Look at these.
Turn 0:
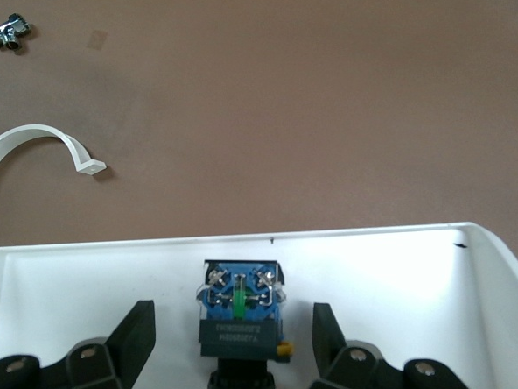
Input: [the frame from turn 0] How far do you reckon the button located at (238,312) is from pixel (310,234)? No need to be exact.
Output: 2 inches.
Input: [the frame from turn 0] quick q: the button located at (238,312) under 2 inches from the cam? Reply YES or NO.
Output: NO.
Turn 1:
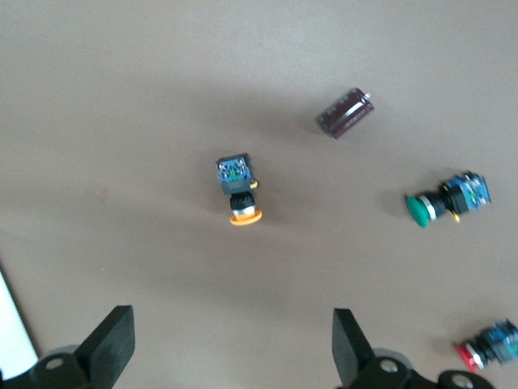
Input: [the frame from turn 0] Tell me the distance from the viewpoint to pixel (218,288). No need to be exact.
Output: 6 inches.
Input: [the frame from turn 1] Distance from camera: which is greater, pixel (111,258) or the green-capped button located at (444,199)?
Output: Pixel (111,258).
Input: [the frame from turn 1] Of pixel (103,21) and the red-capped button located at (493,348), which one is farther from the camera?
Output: The red-capped button located at (493,348).
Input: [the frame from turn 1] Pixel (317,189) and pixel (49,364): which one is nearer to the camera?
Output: Pixel (49,364).
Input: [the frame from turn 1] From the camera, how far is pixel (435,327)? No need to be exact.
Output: 18 inches.
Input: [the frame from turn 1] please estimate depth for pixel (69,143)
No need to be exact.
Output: 16 inches.
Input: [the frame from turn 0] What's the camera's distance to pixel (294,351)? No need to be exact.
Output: 7 inches.
